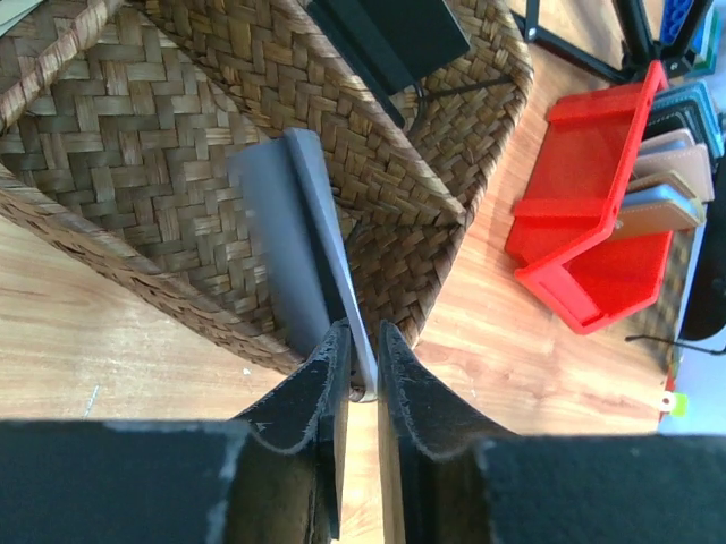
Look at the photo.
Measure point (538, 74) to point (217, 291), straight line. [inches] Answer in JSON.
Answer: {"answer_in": 12.1}
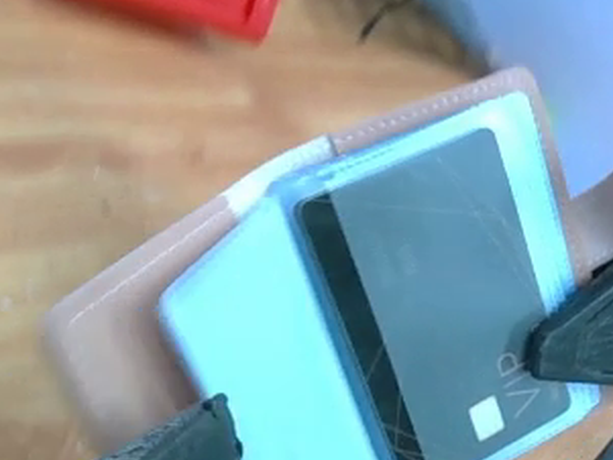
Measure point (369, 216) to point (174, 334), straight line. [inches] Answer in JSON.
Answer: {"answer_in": 2.7}
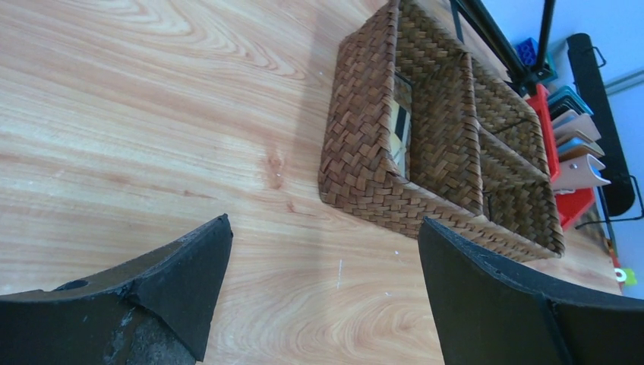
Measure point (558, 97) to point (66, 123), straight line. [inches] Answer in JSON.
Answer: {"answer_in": 21.0}
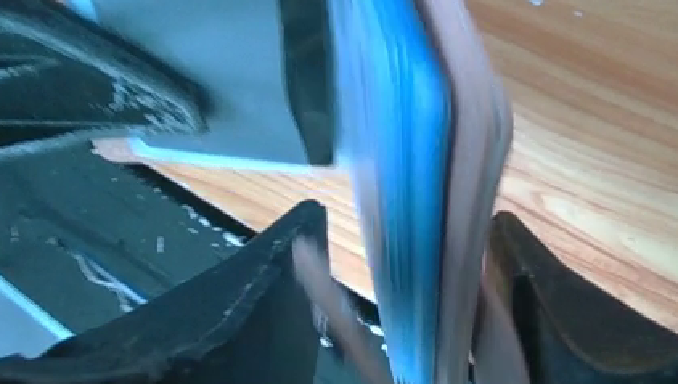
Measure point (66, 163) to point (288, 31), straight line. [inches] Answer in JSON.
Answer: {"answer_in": 10.6}
